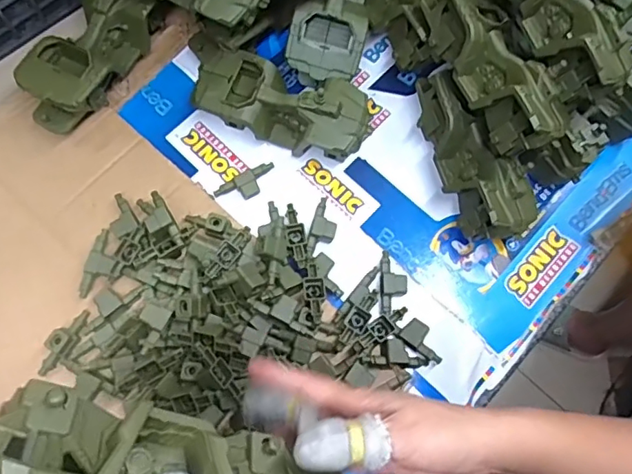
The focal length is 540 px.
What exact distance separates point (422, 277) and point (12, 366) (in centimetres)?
40.6

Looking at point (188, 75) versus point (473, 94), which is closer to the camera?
point (473, 94)

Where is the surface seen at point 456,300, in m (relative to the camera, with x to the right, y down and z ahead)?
(0.140, 0.064, 0.542)

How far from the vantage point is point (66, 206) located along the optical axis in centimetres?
55.9

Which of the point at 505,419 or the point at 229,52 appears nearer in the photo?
the point at 505,419

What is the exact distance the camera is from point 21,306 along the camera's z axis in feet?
1.752

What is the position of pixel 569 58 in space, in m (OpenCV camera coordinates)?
(0.229, -0.161, 0.492)

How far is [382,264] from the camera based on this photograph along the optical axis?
1.795 ft

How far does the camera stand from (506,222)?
1.647 feet

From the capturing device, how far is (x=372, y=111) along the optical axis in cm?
60.5

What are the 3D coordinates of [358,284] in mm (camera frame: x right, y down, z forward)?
(42, 47, 540)

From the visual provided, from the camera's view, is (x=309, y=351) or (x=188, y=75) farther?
(x=188, y=75)

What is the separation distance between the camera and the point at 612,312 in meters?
1.125

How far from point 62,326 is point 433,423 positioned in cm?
38.1

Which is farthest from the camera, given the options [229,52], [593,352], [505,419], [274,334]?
[593,352]

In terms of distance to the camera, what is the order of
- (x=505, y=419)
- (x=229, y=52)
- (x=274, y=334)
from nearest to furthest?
(x=505, y=419) < (x=274, y=334) < (x=229, y=52)

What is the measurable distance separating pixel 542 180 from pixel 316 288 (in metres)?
0.265

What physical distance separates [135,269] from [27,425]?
0.973ft

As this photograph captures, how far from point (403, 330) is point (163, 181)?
0.948 feet

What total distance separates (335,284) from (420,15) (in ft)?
0.917

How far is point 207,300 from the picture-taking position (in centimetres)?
51.7

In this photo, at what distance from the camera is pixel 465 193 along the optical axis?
534 millimetres

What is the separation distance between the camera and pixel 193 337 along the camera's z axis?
0.484m
